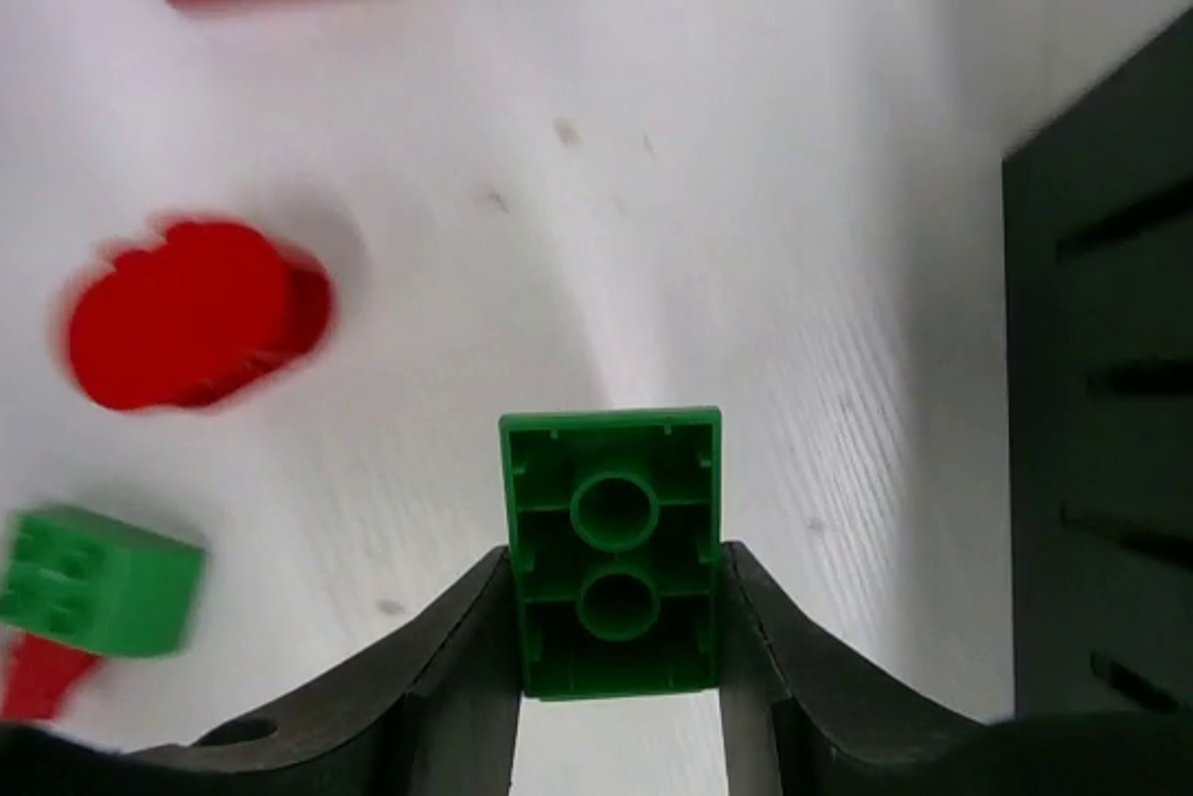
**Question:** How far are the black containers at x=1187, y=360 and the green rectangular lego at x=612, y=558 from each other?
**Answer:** 10.5 cm

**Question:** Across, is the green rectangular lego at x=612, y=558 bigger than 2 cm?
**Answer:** yep

